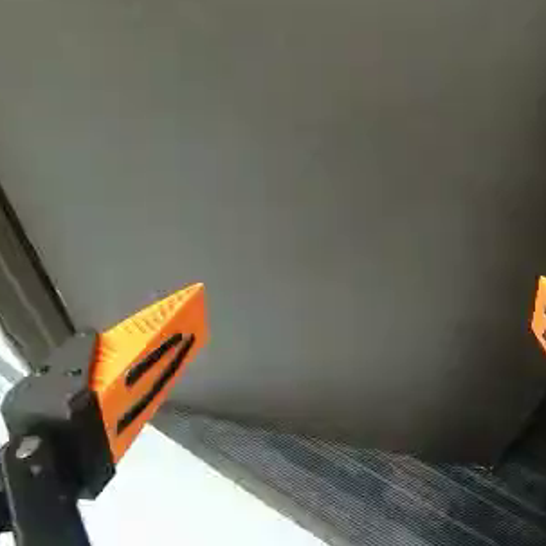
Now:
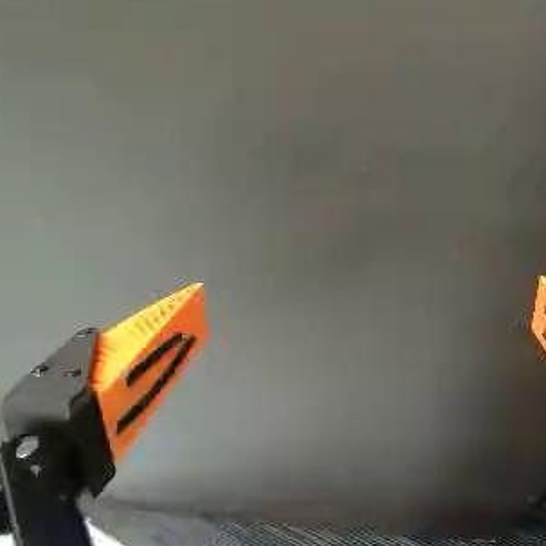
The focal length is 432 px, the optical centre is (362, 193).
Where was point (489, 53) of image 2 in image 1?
out of view
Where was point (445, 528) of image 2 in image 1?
[447, 449]
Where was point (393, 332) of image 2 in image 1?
[405, 229]
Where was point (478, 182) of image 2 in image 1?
[471, 95]
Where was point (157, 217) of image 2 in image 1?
[235, 117]
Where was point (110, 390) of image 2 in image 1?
on the gripper
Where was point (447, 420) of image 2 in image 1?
[448, 323]
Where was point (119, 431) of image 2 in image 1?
on the gripper
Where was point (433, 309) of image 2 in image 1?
[437, 208]
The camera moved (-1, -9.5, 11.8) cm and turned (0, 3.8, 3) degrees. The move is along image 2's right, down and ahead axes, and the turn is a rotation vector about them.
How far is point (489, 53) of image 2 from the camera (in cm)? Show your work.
In image 1: out of view, so can't triangulate
Depth ≈ 26.2 cm
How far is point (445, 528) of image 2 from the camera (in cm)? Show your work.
In image 1: (447, 449)
Lens distortion: small
Without the rotation = (447, 449) rotated by (0, -3.8, -3) degrees = (431, 442)
Shift in y = 442 - 528 = -86 px
Pixels from centre = 442 - 193 = 249 px
Depth = (focal length × move down - pixels from centre × move ahead) / shift = (432 × (-9.5) - 249 × 11.8) / (-86) = (-4104 - 2938.2) / (-86) = -7042.2 / (-86) = 81.9 cm
